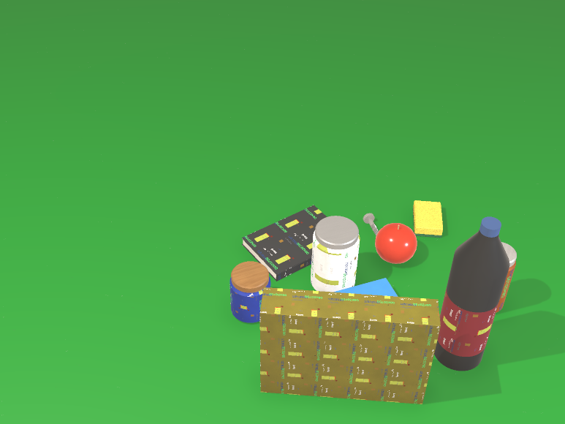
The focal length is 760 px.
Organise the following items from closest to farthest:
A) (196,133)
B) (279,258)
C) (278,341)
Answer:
1. (278,341)
2. (279,258)
3. (196,133)

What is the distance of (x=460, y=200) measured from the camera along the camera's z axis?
1684 millimetres

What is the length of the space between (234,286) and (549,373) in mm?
577

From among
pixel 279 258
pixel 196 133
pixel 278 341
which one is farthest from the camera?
pixel 196 133

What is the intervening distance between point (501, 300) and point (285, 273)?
41.3 cm

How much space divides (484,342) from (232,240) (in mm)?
553

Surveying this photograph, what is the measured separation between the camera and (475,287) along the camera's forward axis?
119.7 centimetres

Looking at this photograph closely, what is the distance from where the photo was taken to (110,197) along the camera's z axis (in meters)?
1.674

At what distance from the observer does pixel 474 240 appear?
1183mm

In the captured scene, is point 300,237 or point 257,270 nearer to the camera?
point 257,270

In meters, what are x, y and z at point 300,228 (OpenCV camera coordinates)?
(0.038, 0.034, 1.580)

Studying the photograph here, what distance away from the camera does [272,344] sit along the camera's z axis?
3.966 feet

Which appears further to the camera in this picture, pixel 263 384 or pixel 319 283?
pixel 319 283

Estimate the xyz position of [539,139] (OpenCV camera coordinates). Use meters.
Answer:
(0.632, -0.179, 1.864)

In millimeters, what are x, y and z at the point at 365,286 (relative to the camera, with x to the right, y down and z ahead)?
(156, 140, 1434)

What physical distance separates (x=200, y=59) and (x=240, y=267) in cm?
92.4

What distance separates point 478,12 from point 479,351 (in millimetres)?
1391

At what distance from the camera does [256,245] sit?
1540 millimetres

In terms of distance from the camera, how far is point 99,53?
7.029ft

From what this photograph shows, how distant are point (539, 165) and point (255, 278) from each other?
809 mm

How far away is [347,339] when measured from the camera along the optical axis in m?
1.186

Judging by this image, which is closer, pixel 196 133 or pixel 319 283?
pixel 319 283

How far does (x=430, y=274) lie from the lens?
1511mm
